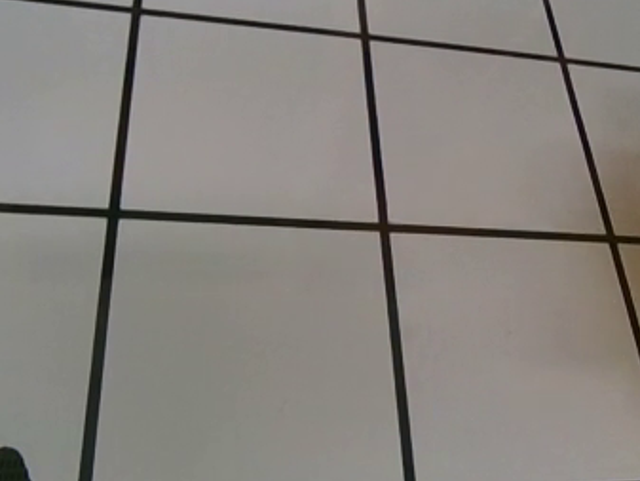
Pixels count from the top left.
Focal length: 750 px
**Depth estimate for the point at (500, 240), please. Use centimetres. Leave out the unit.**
29.7

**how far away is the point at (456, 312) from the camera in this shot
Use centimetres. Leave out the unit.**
27.8

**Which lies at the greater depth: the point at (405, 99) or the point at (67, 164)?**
point at (405, 99)

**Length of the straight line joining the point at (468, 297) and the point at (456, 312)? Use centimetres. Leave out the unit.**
0.9

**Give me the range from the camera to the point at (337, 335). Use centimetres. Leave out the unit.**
26.5

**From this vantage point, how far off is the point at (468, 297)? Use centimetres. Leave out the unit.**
28.3

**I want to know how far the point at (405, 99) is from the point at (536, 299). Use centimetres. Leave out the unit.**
10.3

